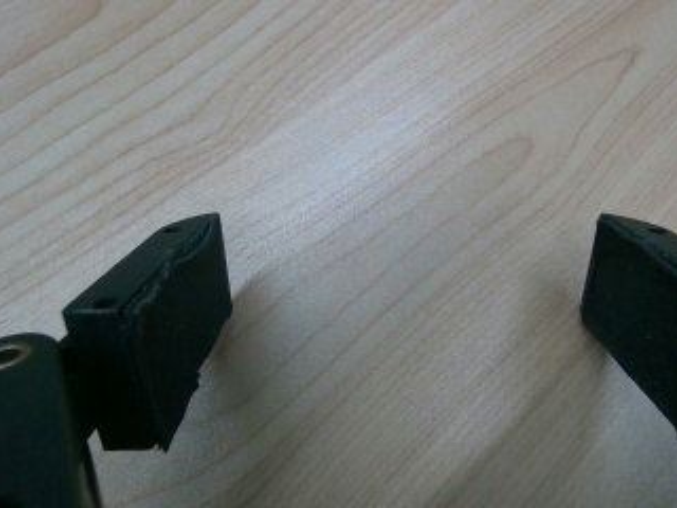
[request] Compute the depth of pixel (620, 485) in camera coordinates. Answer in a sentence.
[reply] In camera coordinates, pixel (620, 485) has a depth of 8.4 centimetres.
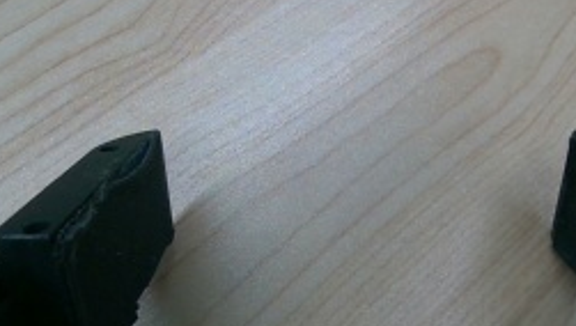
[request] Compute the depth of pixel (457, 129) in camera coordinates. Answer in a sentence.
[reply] In camera coordinates, pixel (457, 129) has a depth of 11.0 centimetres.
